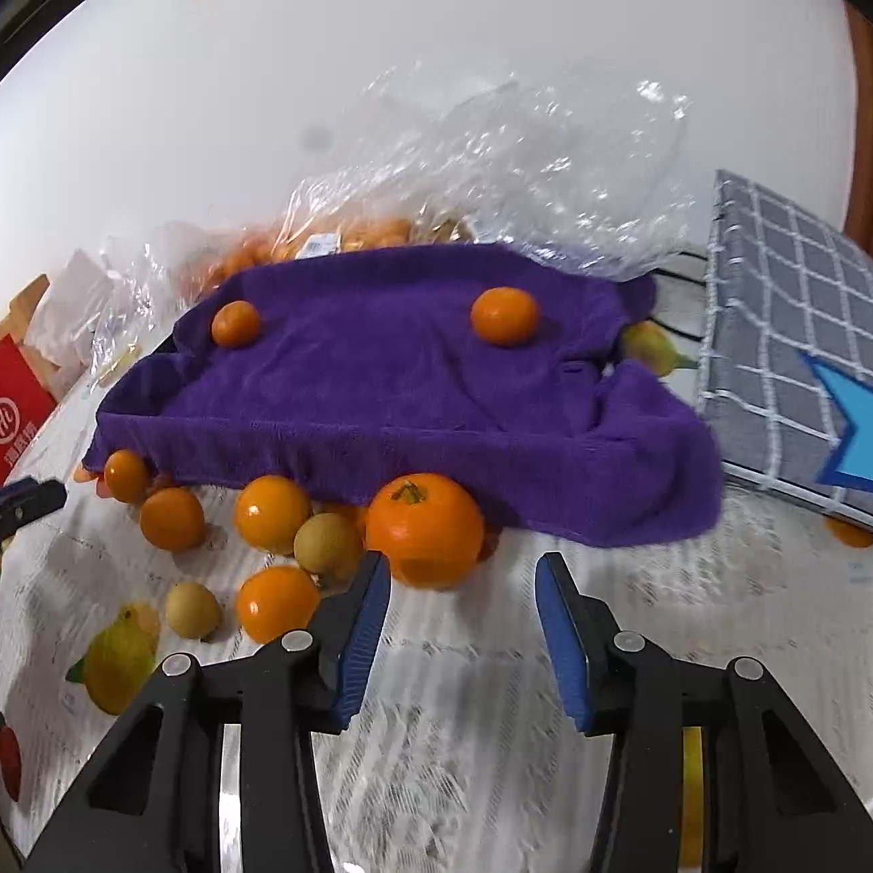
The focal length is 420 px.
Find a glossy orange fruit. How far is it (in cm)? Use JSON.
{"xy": [426, 522], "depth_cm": 13.4}
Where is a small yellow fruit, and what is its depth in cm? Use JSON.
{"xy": [191, 610], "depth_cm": 13.3}
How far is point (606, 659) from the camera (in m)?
0.070
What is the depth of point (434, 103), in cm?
31.8
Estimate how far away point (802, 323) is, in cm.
20.0
